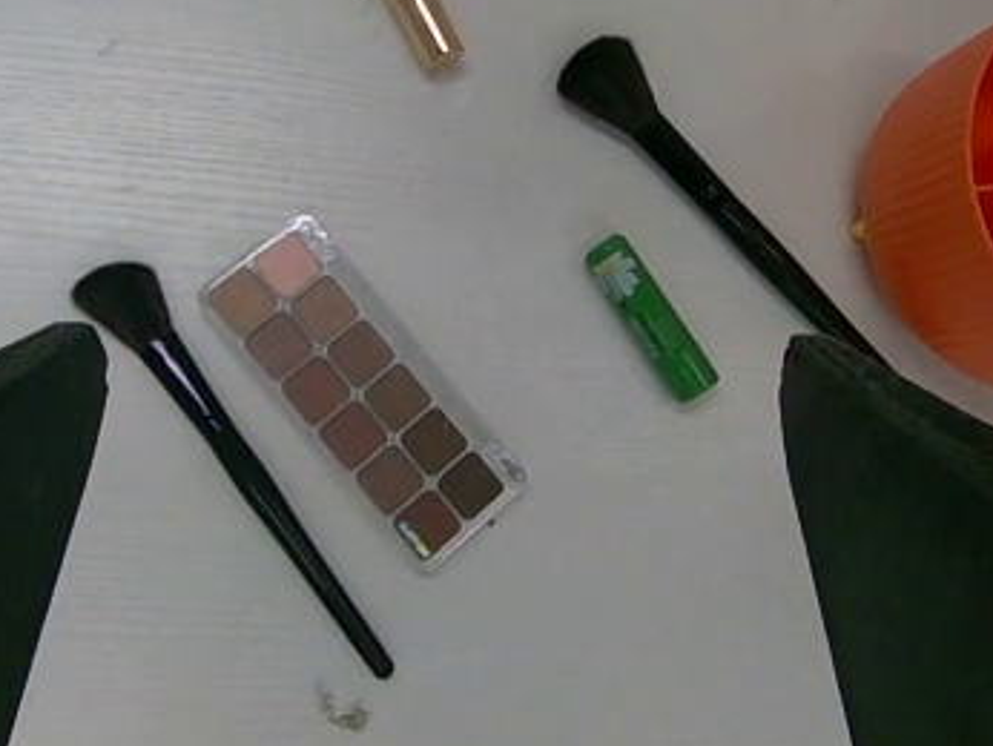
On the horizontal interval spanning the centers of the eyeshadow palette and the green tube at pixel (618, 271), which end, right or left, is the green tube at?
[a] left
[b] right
[b] right
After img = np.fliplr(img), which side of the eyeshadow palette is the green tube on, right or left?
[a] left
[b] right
[a] left
